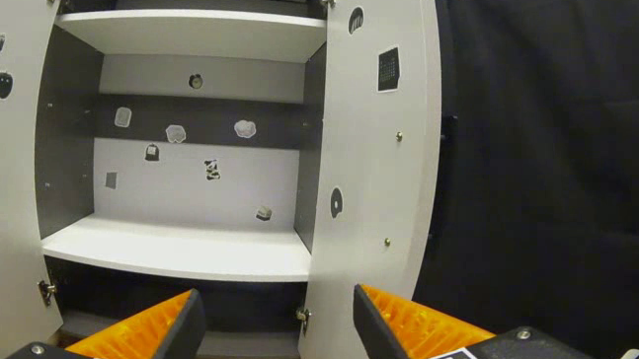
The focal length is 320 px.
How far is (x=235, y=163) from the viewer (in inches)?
27.54

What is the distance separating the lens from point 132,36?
0.457 metres

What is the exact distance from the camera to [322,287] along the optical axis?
426 millimetres

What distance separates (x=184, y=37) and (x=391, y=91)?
44.3 centimetres

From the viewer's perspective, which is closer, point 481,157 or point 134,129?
point 134,129

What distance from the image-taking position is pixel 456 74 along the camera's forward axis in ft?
3.237

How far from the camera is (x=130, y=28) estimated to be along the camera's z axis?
0.409 meters

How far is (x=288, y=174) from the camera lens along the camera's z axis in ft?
2.429

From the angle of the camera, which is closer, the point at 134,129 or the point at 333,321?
the point at 333,321

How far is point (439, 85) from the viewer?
0.215 m

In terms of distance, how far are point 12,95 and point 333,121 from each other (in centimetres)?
45.6

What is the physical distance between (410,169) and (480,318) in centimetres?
94.3

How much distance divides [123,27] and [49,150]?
282mm

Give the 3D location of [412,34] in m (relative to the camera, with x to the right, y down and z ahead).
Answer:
(0.080, -0.129, 0.222)

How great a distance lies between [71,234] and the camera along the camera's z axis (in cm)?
45.3

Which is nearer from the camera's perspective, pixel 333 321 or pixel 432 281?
pixel 333 321

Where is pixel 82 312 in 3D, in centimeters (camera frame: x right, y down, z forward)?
(-47.9, 34.9, 47.7)

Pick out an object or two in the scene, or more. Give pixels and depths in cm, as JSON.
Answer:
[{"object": "shoe cabinet", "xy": [190, 106], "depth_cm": 64.6}]
